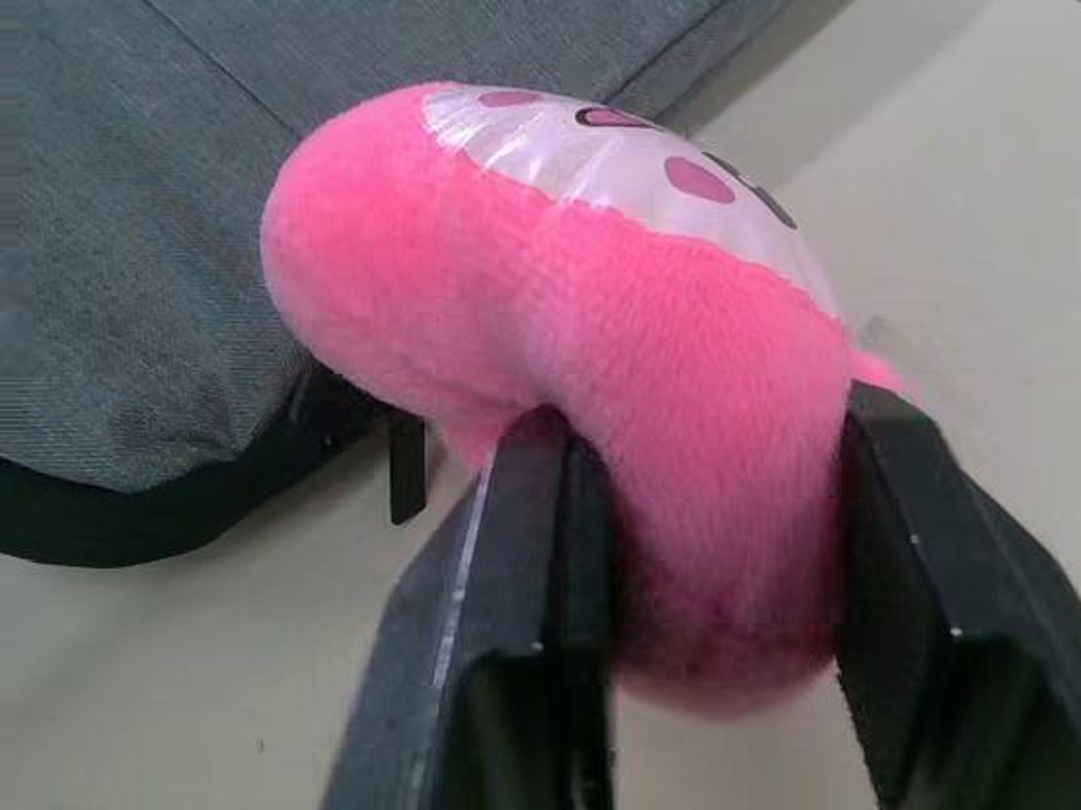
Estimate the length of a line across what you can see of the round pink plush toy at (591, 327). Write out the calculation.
True size ≈ 8.1 cm
Edge pixels: (374, 100), (840, 587)
Size in the image = √((840 - 374)² + (587 - 100)²) = 674 px
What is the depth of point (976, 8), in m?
0.23
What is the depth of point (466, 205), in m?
0.08
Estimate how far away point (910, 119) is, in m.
0.21
